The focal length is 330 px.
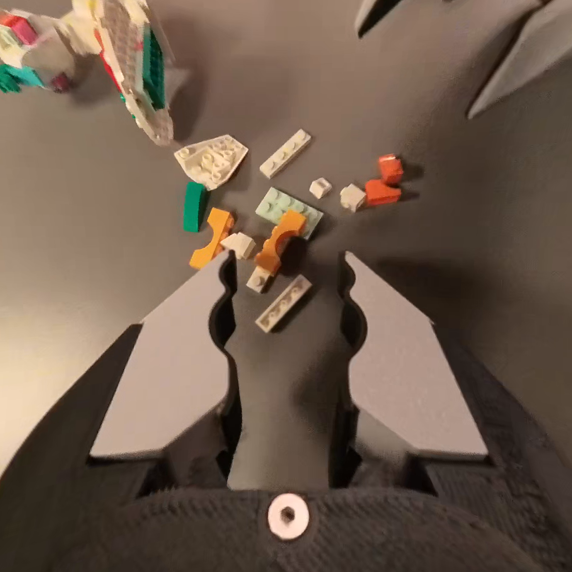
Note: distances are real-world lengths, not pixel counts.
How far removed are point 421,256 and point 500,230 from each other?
0.041m

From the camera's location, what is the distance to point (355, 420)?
7.1 centimetres

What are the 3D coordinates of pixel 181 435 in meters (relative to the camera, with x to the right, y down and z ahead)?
(-0.020, 0.029, 0.065)

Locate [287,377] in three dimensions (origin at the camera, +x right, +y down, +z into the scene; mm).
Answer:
(1, 43, 157)

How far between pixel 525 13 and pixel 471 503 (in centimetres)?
25.9

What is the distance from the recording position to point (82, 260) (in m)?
0.183

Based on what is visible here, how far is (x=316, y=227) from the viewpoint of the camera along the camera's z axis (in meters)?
0.173

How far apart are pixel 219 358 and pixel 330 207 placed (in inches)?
4.63

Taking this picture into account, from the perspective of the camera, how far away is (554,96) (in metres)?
0.177

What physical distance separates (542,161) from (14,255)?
0.286 meters

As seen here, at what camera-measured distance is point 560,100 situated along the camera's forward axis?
17.6cm

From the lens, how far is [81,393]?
7.4cm

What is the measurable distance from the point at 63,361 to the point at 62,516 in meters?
0.140

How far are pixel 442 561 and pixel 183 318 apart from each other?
7.7cm

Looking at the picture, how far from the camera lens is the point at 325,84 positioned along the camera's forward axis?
195 millimetres

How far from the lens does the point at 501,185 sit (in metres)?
0.168

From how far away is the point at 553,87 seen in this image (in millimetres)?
178

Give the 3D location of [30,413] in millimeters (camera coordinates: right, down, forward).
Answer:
(-125, 63, 166)
